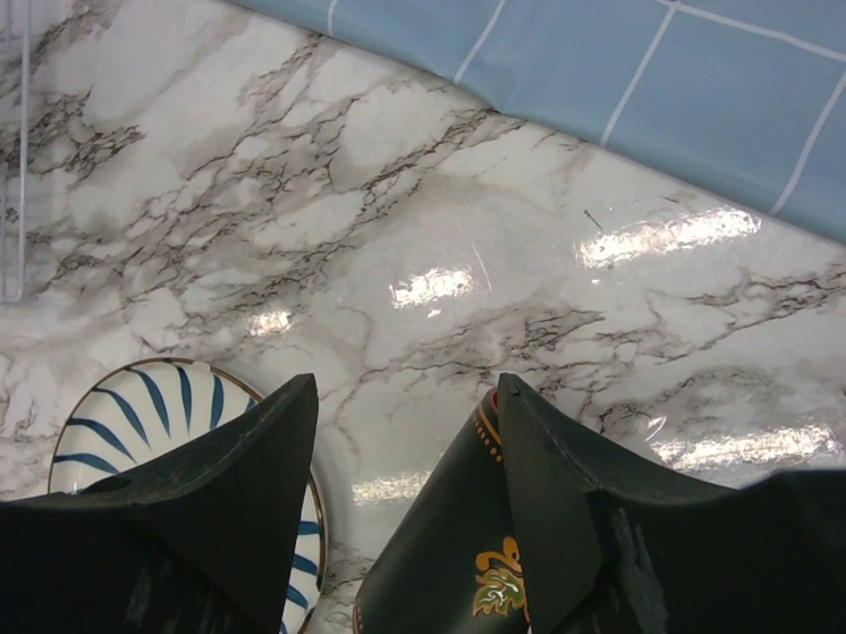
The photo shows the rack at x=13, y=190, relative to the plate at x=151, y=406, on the left.
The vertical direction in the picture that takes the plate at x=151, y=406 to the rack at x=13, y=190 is up.
